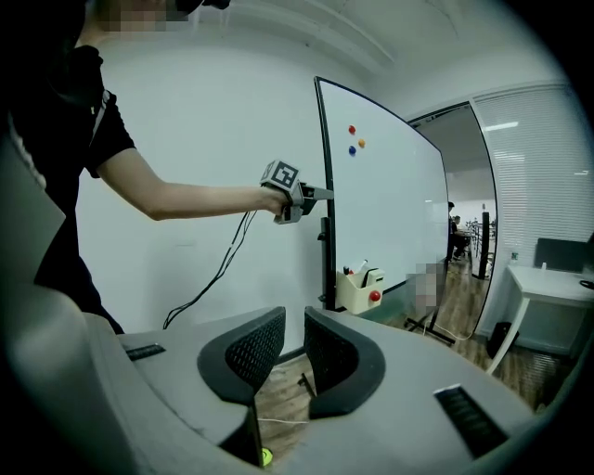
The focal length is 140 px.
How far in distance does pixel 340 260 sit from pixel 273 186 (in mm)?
292

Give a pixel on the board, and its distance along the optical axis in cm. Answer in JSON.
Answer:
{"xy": [390, 205], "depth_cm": 52.6}

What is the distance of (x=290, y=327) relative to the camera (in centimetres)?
91.6

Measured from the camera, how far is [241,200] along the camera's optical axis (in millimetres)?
300

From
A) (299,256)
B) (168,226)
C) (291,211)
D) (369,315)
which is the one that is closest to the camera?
(291,211)

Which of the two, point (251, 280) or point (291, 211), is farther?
point (251, 280)

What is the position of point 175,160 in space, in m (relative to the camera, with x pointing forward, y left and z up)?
(0.563, 0.662, 0.412)

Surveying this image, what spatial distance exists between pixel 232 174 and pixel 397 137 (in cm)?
90.8

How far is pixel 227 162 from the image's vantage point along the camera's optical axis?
695 millimetres

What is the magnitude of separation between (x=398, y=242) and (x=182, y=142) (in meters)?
1.247

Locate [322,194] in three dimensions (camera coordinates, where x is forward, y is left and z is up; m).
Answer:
(0.365, -0.066, 0.114)

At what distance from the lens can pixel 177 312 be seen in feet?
1.923

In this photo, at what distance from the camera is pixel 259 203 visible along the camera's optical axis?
0.317 m

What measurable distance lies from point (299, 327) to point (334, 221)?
3.033 feet

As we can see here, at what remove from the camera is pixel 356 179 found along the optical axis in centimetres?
44.1

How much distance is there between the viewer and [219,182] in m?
0.685

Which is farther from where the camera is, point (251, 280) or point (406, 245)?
point (251, 280)

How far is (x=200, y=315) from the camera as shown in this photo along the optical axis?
0.647m
